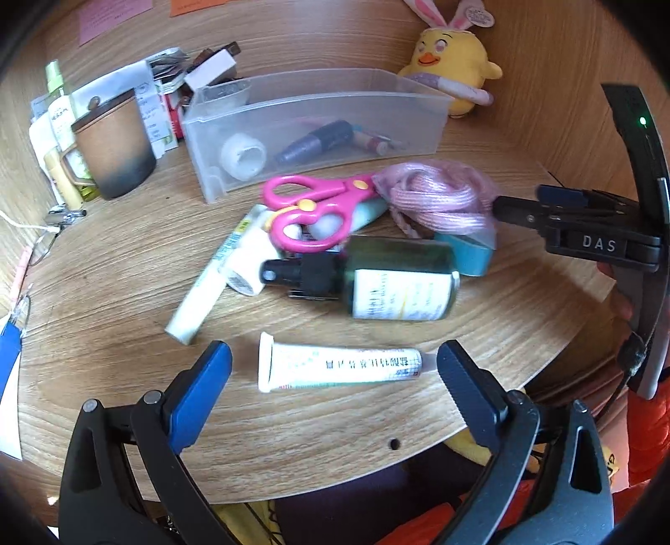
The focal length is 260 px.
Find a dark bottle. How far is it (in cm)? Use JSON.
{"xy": [382, 278], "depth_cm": 10.8}
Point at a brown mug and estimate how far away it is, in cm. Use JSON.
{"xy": [129, 159], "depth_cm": 19.8}
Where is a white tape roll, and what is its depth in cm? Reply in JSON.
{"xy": [243, 157], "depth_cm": 18.7}
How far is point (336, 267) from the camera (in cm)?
12.0
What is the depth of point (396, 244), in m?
0.116
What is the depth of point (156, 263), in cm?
16.1
